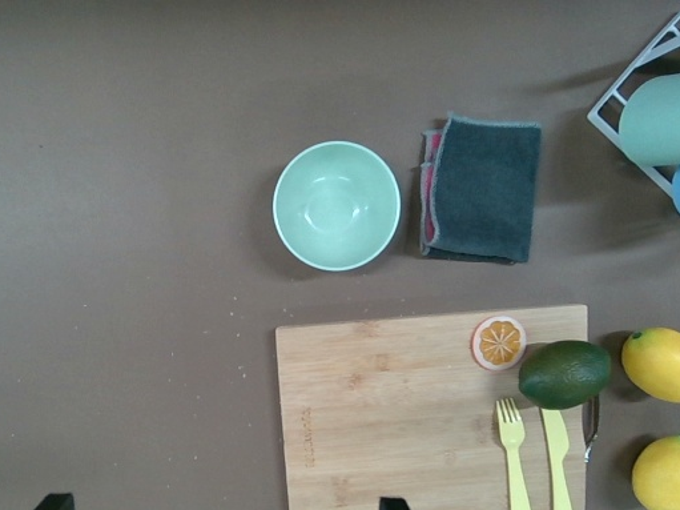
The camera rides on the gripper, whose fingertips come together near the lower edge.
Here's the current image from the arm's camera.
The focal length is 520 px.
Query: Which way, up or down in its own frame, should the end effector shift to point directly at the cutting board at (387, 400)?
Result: down
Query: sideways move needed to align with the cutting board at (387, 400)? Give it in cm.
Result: 14.4 centimeters to the right
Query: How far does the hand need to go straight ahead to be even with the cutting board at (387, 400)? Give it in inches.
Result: 14.8 inches
